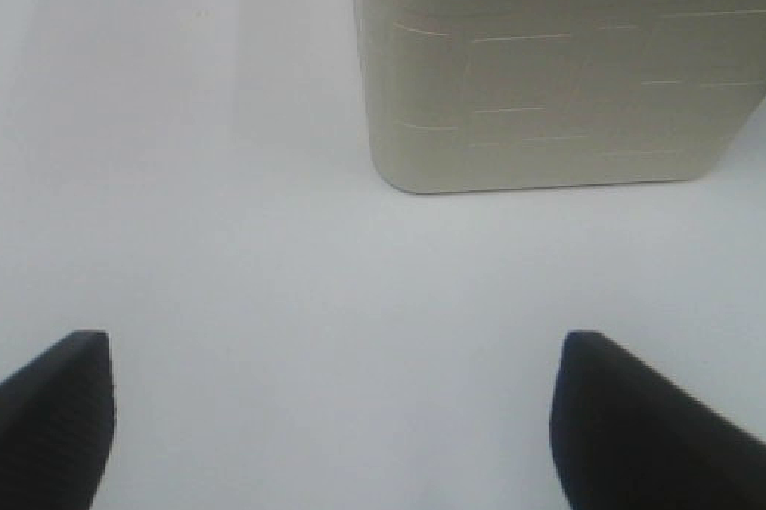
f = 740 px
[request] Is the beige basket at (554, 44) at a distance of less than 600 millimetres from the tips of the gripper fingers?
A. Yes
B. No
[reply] A
